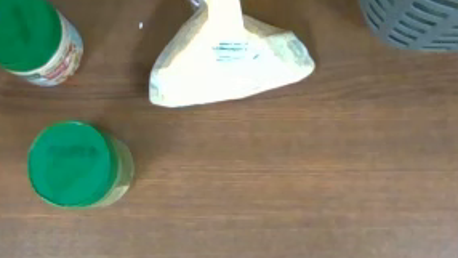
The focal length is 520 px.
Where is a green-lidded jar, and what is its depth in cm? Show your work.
Position in the image: (79, 161)
Edges: (80, 122), (80, 207)
Span in pixels = 207 − 122 = 85 px
True span ≈ 6.3 cm
Distance from the camera = focal length × true span ÷ span in pixels = 520 × 6.3 ÷ 85 = 38.5 cm
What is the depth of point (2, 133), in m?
0.492
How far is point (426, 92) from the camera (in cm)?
44.4
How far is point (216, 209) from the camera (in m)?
0.453
